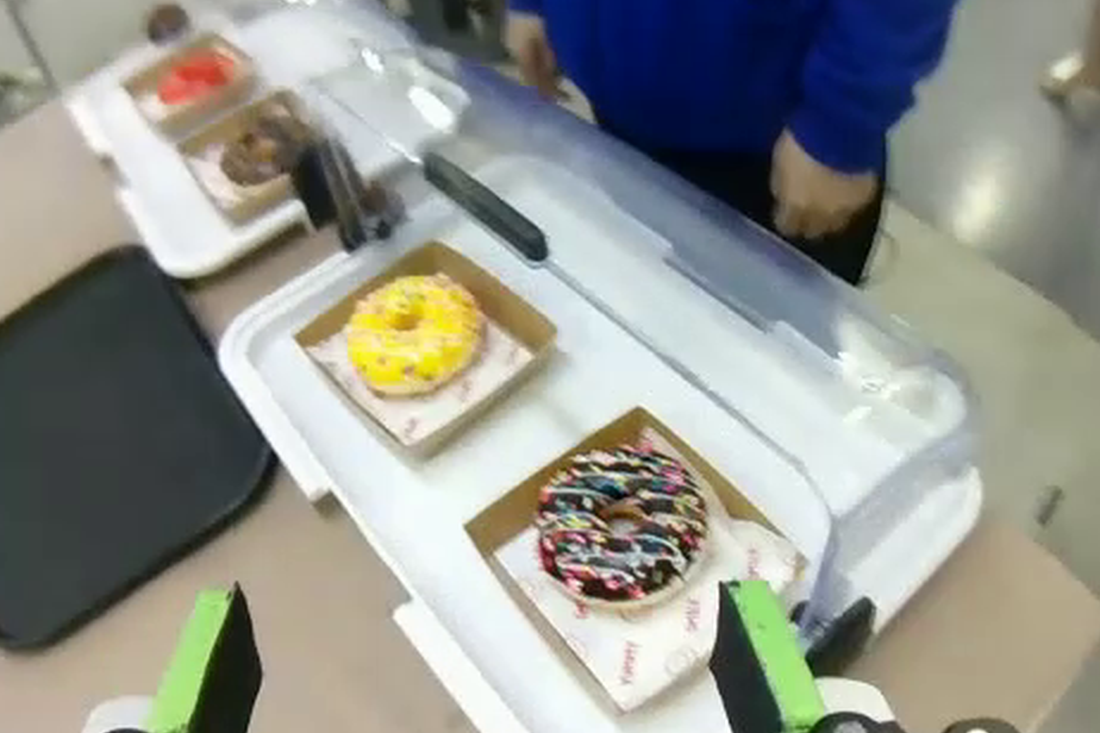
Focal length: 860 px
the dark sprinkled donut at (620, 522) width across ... 90 mm
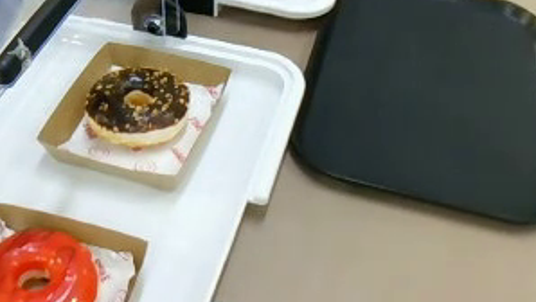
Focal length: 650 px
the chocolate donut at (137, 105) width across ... 89 mm
